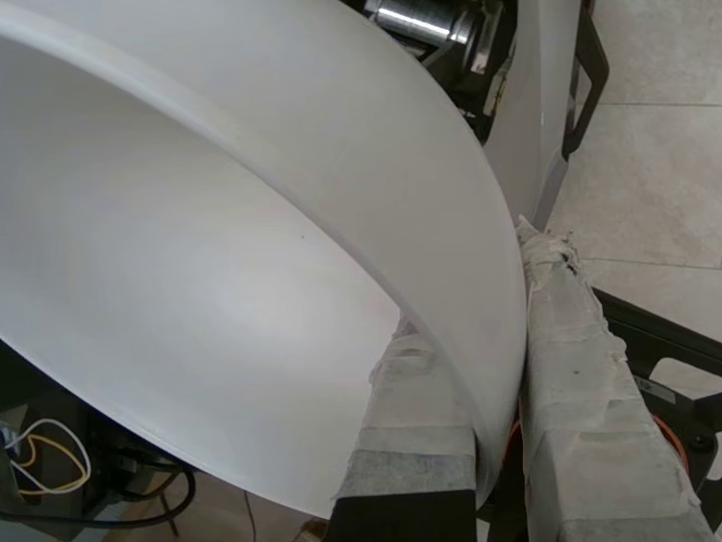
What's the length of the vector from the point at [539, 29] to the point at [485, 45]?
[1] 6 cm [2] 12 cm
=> 2
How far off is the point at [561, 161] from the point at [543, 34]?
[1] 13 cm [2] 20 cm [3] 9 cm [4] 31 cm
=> 2
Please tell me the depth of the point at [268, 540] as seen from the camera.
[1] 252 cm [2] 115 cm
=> 1
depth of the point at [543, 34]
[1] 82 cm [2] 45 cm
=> 1
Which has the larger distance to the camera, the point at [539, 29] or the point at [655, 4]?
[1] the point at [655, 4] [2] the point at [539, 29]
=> 1
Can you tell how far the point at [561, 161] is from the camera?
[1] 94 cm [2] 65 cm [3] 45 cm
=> 1
